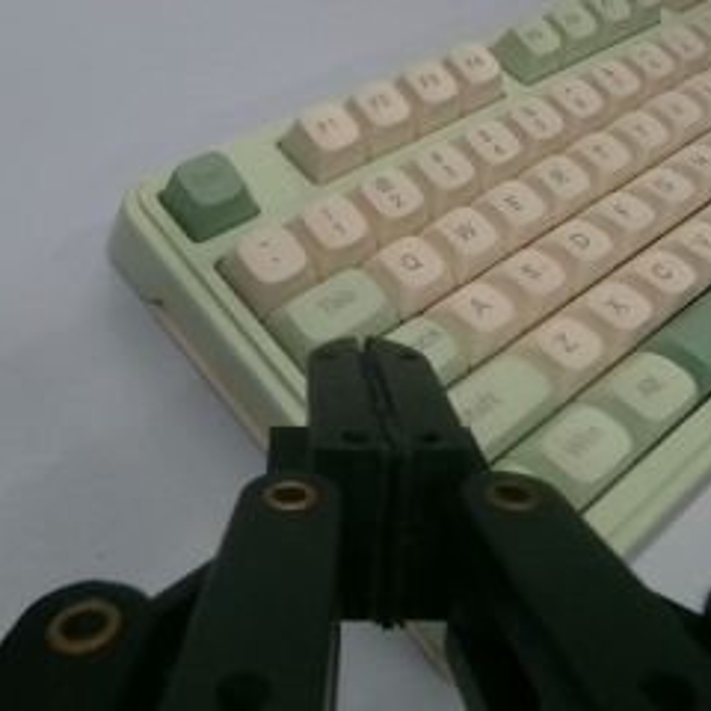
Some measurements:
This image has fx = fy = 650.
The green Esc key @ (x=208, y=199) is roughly 18 mm across.
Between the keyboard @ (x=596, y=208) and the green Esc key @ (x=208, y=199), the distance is 103 mm.
